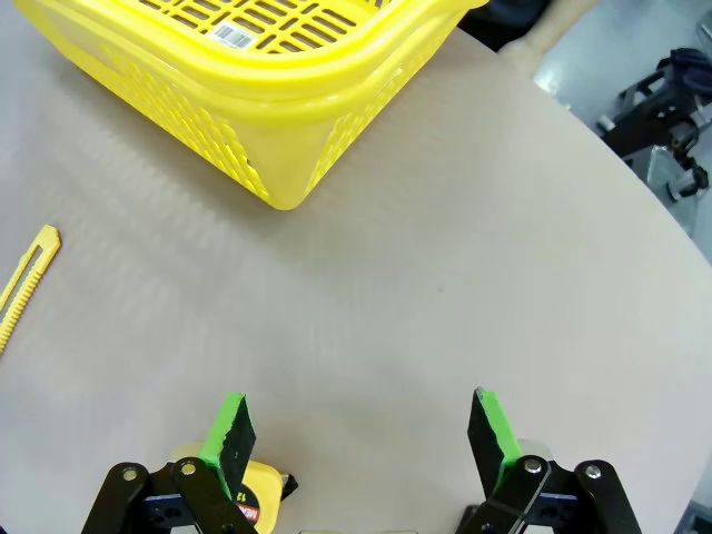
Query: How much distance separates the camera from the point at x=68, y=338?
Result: 227 millimeters
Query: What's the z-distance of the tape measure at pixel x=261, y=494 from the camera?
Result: 208 millimeters
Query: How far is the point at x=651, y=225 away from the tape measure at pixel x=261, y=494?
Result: 390 millimeters
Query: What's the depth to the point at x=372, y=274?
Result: 264 millimeters
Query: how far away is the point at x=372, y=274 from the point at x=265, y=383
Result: 98 millimeters
